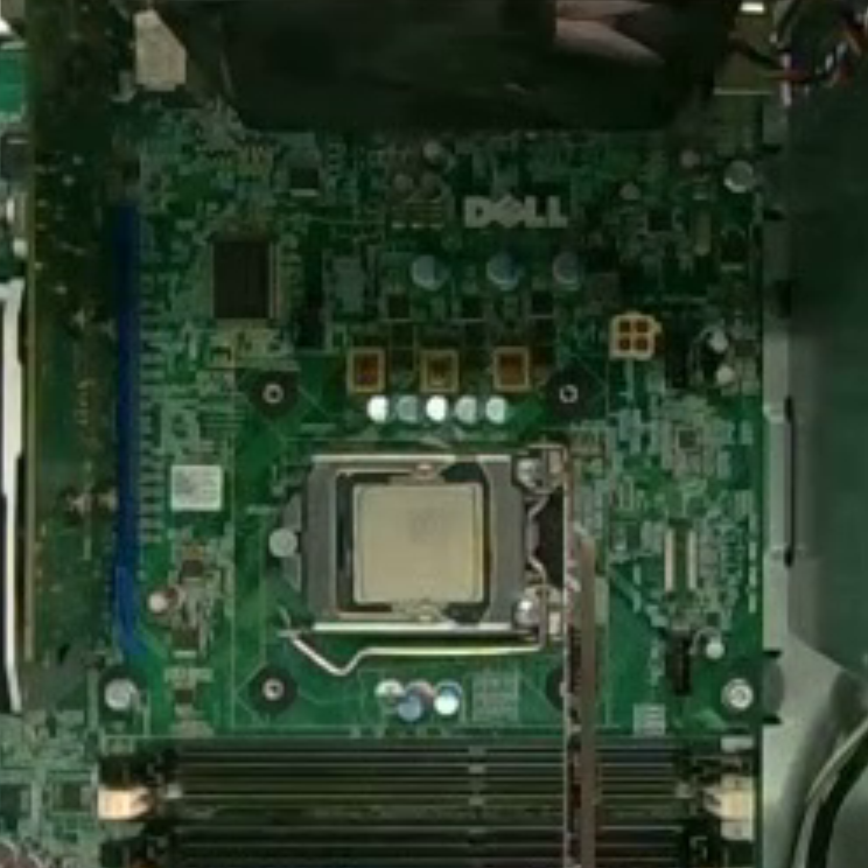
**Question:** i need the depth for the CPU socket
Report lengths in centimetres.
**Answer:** From the look of it, the CPU socket is 34.7 cm from the camera.

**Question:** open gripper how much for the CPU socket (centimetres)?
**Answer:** The real width of the CPU socket is roughly 4.6 cm.

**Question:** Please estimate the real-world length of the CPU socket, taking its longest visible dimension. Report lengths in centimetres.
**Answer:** The physical length of the CPU socket comes to roughly 6.6 cm.

